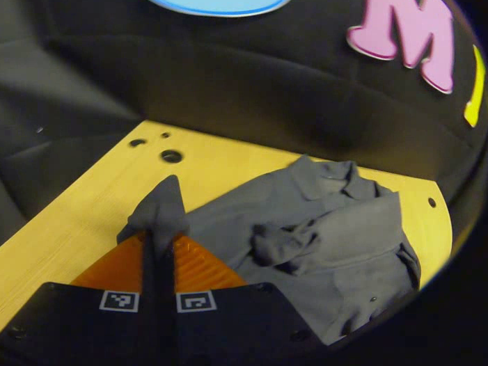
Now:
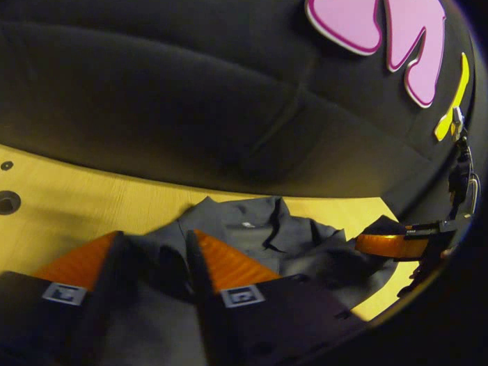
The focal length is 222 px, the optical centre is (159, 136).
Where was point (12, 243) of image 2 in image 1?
[183, 178]
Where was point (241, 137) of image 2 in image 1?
[324, 112]
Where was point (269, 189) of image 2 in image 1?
[345, 155]
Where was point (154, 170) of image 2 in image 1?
[273, 136]
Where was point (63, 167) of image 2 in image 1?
[209, 137]
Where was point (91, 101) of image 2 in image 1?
[245, 89]
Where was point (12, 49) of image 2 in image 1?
[201, 57]
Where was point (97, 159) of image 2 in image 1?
[237, 129]
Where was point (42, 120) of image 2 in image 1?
[209, 101]
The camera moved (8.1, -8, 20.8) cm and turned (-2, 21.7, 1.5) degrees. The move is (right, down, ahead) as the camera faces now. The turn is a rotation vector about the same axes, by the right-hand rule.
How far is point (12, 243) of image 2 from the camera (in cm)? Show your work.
In image 1: (183, 178)
Lens distortion: too large to triangulate
Depth by eye ≈ 21.3 cm
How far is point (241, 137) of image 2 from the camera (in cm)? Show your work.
In image 1: (324, 112)
Lens distortion: too large to triangulate
Depth by eye ≈ 26.1 cm
